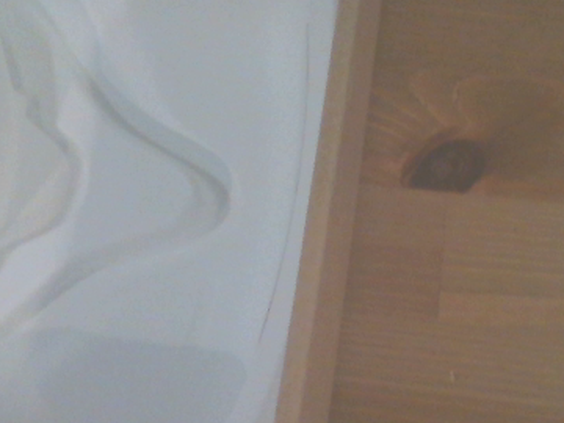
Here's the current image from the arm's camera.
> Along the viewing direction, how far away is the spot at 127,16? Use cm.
approximately 35.4 cm
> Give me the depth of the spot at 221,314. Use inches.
approximately 13.0 in
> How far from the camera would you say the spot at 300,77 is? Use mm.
approximately 344 mm
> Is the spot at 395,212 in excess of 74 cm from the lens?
no
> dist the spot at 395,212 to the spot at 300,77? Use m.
approximately 0.060 m
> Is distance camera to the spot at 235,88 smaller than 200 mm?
no
